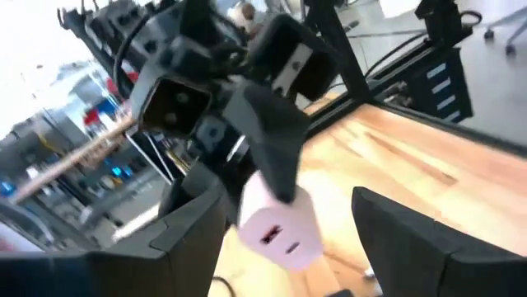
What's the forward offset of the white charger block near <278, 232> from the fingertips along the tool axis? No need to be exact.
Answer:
0.01 metres forward.
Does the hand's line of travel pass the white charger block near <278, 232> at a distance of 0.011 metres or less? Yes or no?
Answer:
no
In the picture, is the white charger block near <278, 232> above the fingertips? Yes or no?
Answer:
No.
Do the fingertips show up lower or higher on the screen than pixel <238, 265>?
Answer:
Higher.
